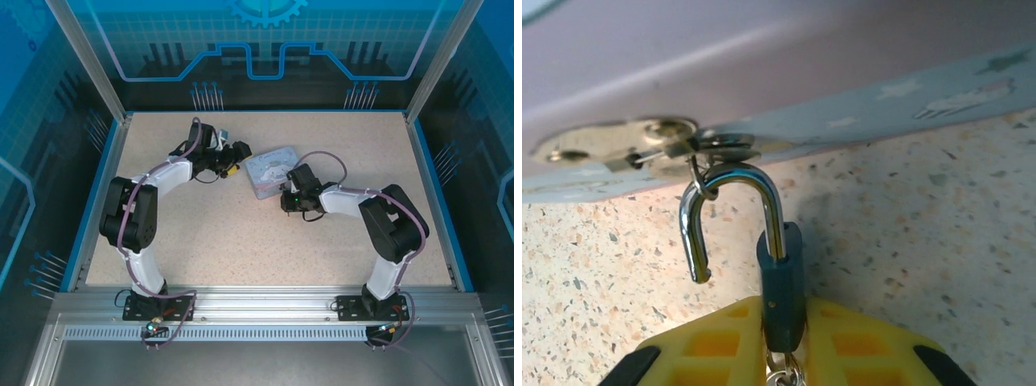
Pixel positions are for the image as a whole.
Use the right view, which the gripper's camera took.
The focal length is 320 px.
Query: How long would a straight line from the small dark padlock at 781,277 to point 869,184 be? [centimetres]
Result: 3.8 centimetres
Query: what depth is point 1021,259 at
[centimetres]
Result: 8.0 centimetres
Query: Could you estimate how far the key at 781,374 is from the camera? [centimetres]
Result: 9.5 centimetres
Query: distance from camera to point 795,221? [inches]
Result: 3.9 inches
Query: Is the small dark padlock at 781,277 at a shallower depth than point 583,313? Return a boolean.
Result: true
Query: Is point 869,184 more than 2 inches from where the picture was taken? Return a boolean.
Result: true
